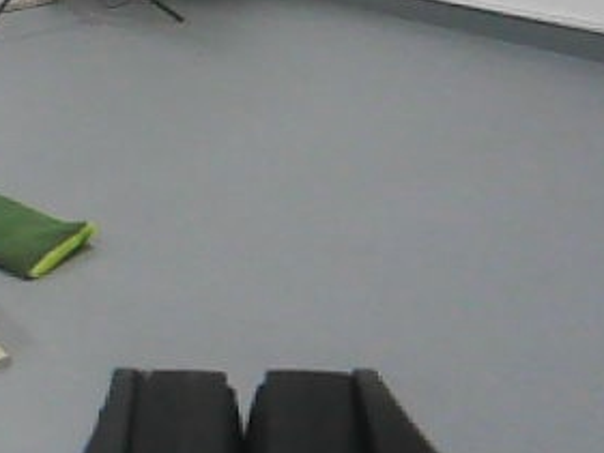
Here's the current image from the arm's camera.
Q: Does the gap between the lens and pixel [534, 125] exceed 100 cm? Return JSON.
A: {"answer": true}
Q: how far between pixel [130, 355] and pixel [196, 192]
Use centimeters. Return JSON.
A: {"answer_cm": 74.7}
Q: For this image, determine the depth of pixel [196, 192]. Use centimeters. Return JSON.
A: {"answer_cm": 251.2}
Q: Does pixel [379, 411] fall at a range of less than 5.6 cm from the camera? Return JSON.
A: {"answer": false}
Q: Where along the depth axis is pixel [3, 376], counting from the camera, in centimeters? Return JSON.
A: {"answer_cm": 180.0}
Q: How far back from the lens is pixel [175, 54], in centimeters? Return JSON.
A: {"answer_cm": 361.1}
